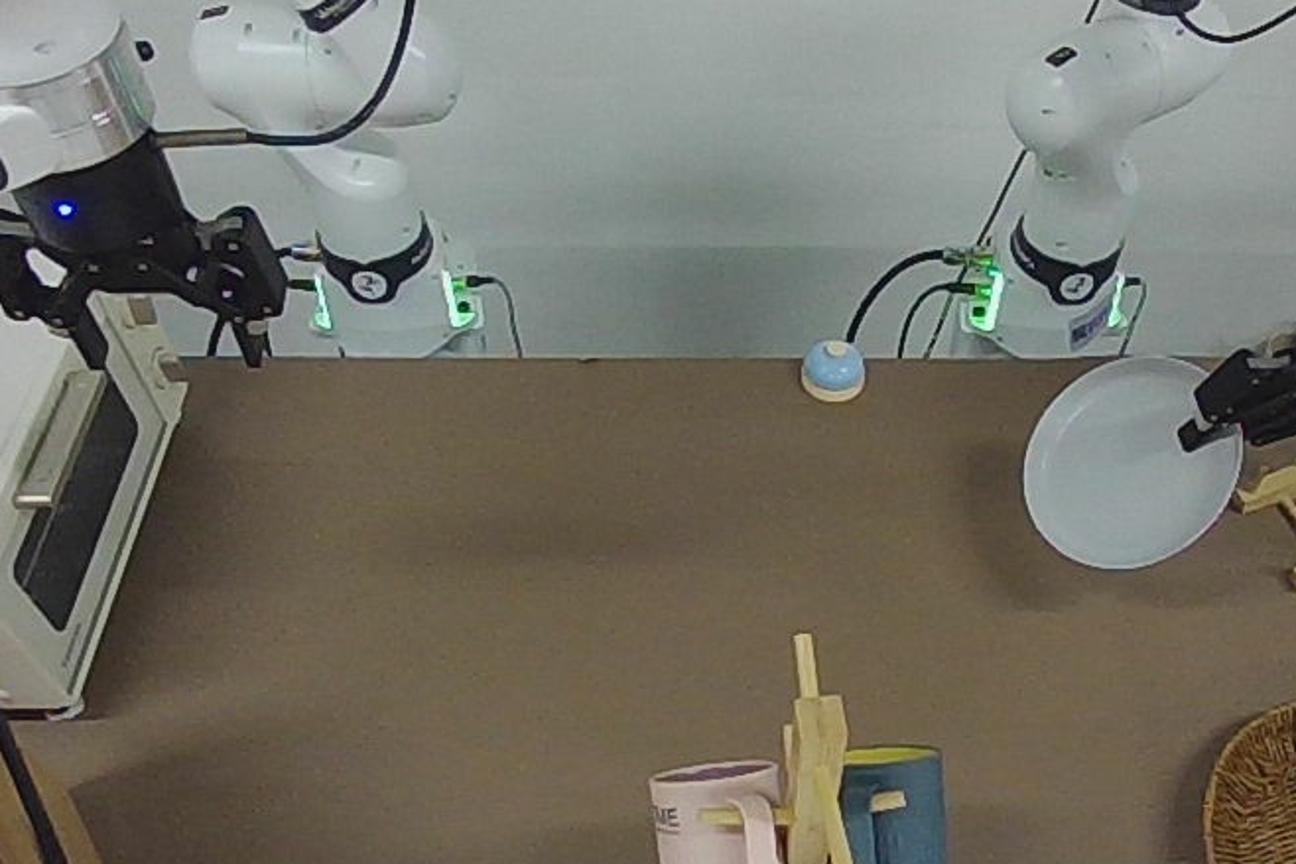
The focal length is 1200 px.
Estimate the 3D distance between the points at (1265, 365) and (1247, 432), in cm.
8.0
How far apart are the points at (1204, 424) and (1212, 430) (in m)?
0.008
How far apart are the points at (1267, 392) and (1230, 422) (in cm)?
3.9
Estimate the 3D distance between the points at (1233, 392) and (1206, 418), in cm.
5.2
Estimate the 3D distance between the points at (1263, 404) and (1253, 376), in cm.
4.5
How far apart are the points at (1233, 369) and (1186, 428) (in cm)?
7.7
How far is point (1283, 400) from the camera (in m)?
0.925
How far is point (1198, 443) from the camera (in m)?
0.983
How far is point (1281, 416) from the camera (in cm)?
95.2
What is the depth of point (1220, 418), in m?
0.946
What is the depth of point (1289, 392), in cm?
92.2
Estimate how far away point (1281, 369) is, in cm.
90.7
